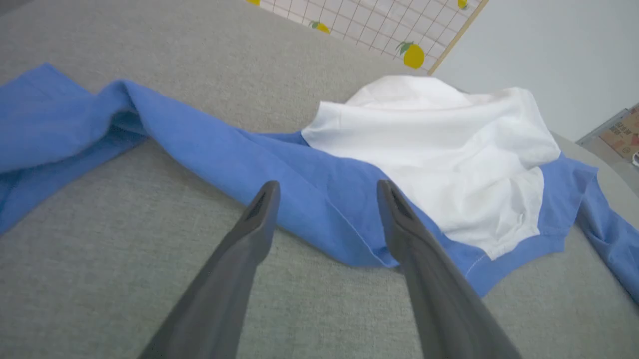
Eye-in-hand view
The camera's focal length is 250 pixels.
Operator: Length of the straight line joining the surface at [537, 282] and the surface at [301, 227] in cm? Just the number.
Robot: 23.0
Operator: How far is the surface at [77, 175] from me, looking through this camera in cm? Just the number.
Robot: 14.2
Operator: What's the camera depth reading for the surface at [94, 203] in cm? Just the number.
Robot: 13.9
